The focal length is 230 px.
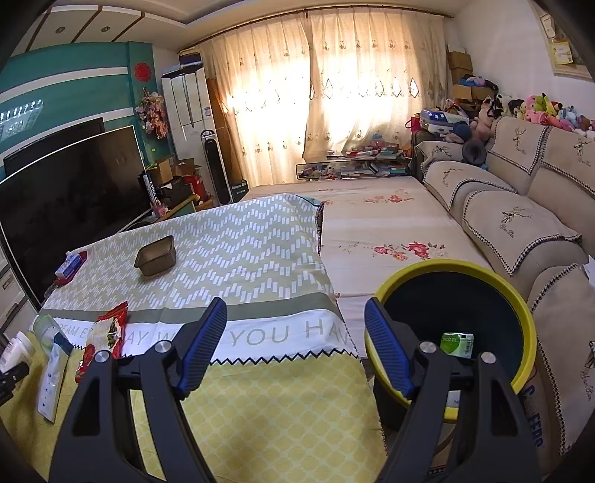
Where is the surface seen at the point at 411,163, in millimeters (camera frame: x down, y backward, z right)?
(-855, -2124, 1242)

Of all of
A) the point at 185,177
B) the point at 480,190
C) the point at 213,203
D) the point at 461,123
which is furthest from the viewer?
the point at 213,203

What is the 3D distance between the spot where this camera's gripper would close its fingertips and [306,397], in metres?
0.075

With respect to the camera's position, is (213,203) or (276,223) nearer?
(276,223)

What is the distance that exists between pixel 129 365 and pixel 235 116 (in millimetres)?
2988

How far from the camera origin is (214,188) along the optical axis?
7.800 feet

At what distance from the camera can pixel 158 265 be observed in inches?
11.72

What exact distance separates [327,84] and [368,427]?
2834 mm

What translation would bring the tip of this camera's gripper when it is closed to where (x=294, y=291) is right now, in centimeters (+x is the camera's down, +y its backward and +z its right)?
(1.4, -10.8, -0.2)

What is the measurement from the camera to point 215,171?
2285mm

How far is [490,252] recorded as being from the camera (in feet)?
2.650

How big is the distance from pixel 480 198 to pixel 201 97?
8.943ft

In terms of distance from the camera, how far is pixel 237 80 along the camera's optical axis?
7.265 feet

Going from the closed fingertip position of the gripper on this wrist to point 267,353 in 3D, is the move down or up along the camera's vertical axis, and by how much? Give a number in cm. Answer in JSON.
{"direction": "down", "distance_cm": 5.6}

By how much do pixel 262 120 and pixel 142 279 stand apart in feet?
8.779

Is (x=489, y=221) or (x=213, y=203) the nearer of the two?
(x=489, y=221)

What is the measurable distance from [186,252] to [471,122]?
248.0 cm

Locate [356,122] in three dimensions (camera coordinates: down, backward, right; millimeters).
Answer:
(-1417, -2338, 714)

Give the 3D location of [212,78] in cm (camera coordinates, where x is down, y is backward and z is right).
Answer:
(-204.9, -216.1, -102.4)

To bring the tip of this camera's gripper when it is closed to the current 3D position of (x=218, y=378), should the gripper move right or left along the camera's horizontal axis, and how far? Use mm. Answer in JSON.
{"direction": "left", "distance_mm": 65}

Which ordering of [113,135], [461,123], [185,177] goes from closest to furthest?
[113,135] → [461,123] → [185,177]

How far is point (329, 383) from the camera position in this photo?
0.144 m

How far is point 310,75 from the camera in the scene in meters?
2.107

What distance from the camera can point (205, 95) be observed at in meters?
2.040

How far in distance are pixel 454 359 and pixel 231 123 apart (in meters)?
3.039

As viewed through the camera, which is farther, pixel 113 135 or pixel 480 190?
pixel 113 135

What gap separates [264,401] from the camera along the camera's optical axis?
0.137 meters
